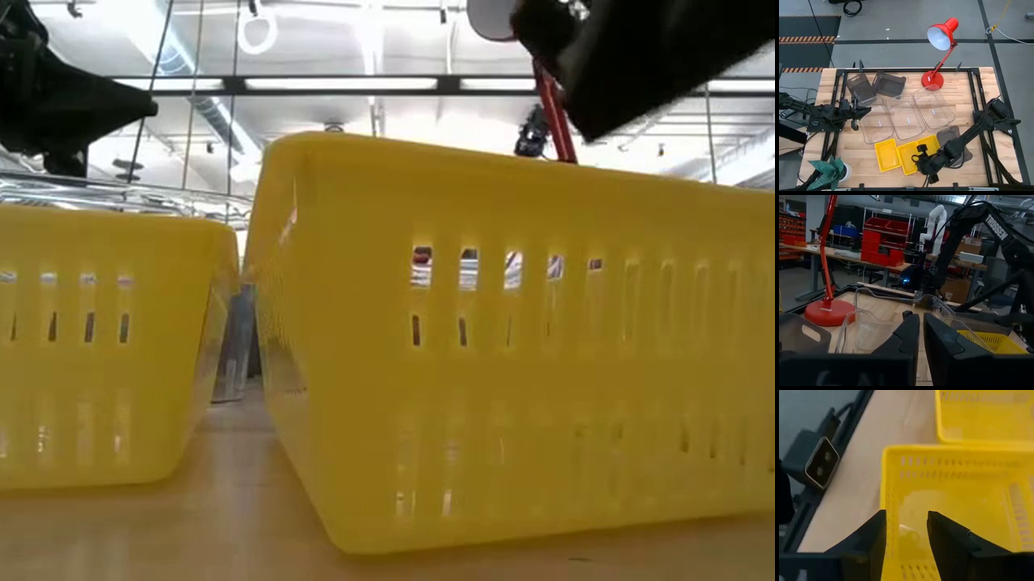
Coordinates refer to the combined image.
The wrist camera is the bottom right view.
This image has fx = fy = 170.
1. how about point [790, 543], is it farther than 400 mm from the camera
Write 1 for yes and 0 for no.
0
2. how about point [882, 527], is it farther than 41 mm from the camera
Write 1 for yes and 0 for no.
1
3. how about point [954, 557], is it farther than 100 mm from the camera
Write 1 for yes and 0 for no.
0
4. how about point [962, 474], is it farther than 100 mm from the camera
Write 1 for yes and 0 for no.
1
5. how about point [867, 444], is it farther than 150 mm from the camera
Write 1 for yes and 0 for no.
1
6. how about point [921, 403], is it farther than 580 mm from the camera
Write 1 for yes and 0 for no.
0
